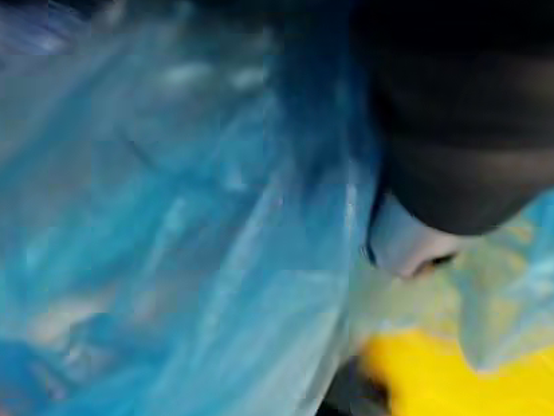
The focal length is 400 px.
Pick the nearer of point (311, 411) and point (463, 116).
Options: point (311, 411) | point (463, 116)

point (463, 116)

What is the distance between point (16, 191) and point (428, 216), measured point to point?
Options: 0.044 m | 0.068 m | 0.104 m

0.104 m

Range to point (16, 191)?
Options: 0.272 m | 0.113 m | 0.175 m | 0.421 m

0.113 m

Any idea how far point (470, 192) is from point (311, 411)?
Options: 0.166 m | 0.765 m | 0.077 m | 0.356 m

0.077 m

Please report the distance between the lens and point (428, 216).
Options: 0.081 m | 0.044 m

0.081 m

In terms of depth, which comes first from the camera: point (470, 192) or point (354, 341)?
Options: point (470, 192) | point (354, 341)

point (470, 192)

